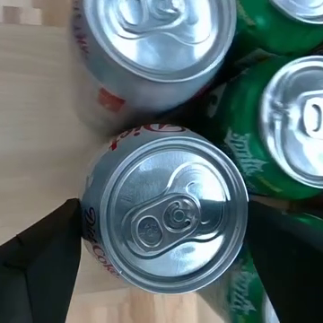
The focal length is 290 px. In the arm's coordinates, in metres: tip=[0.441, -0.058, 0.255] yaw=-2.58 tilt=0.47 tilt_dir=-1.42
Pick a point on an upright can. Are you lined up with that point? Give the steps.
Upright can: pixel (163, 209)
Spot straight below the gripper: (172, 211)
Gap right in the picture: about -0.007 m
Gap up in the picture: about 0.002 m
Picture right, in the arm's axes = (cos(yaw), sin(yaw)) = (cos(-2.58), sin(-2.58)) = (-0.846, -0.533)
Picture up, in the arm's axes = (-sin(yaw), cos(yaw)) = (0.533, -0.846)
Move = gap right * picture right + gap up * picture up = -0.007 * (-0.846, -0.533) + 0.002 * (0.533, -0.846) = (0.007, 0.002) m
Target = tip + move = (0.441, -0.058) + (0.007, 0.002) = (0.448, -0.056) m
Distance to move = sqrt(0.007^2 + 0.002^2) = 0.007 m
Lined up (within 0.02 m)? 0.007 < 0.02, so yes
